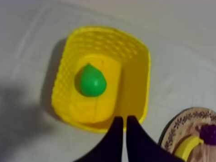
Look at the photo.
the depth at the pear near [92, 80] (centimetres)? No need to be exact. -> It's about 41cm away.
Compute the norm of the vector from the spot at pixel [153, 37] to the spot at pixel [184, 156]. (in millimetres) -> Estimated: 387mm.
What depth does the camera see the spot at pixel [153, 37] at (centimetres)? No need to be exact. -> Maybe 57cm.
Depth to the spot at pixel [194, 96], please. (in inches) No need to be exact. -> Close to 21in.
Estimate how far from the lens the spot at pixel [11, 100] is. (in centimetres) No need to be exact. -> 40cm.
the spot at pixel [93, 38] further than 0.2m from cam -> yes
